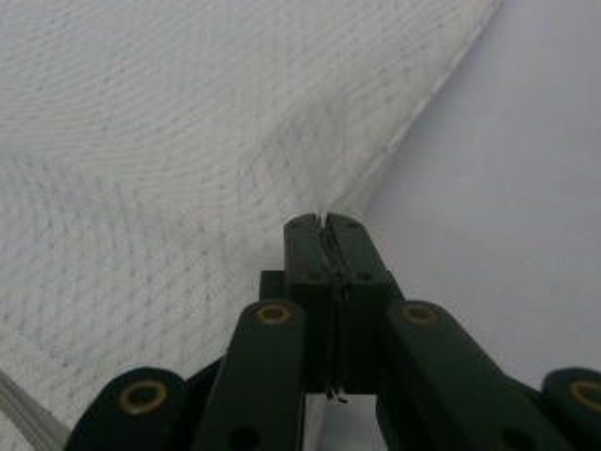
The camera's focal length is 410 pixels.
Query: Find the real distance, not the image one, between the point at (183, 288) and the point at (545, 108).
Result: That's roughly 14.5 cm.
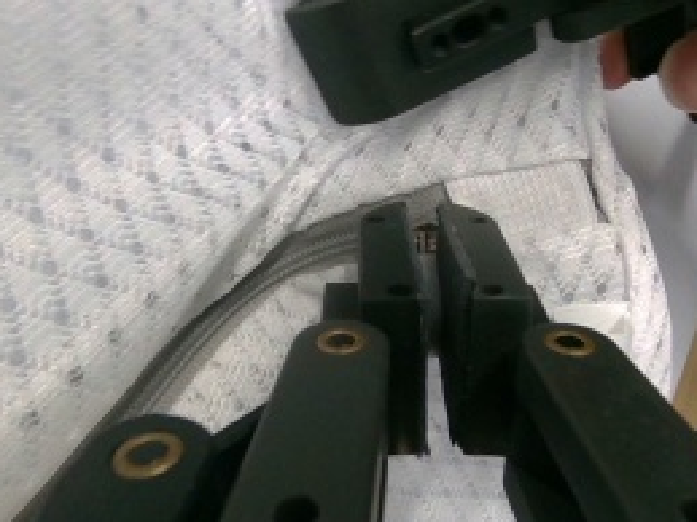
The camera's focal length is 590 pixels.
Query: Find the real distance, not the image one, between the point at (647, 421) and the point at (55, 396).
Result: That's roughly 9.0 cm.
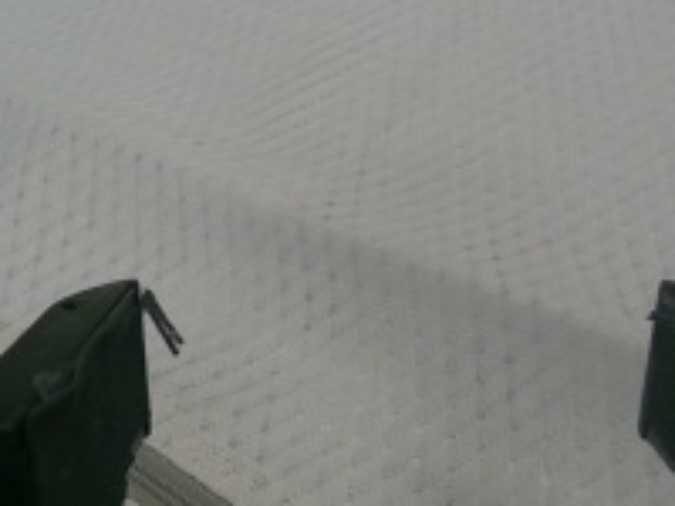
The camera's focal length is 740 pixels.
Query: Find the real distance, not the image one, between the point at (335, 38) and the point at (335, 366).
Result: That's roughly 11.6 cm.
